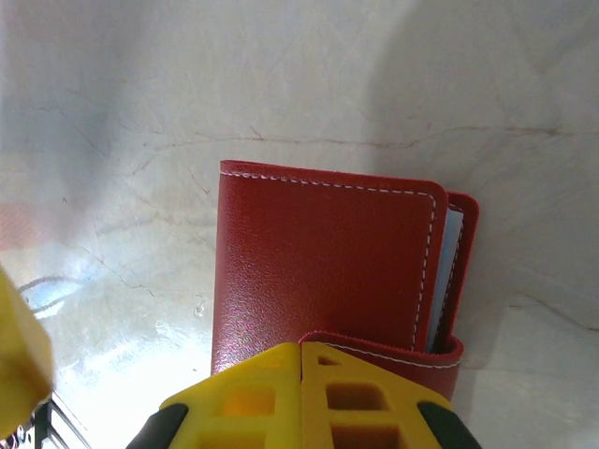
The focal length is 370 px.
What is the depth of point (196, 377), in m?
0.196
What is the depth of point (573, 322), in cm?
9.9
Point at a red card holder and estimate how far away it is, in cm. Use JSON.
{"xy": [328, 254], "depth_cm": 10.0}
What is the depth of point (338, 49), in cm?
12.3
